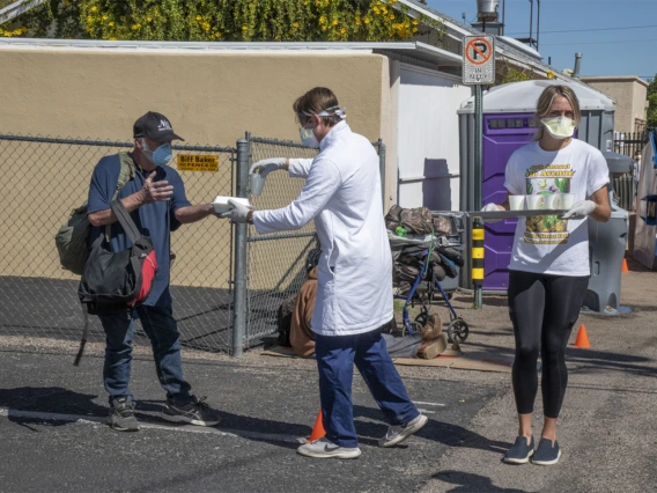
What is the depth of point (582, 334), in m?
9.062
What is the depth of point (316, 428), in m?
5.750
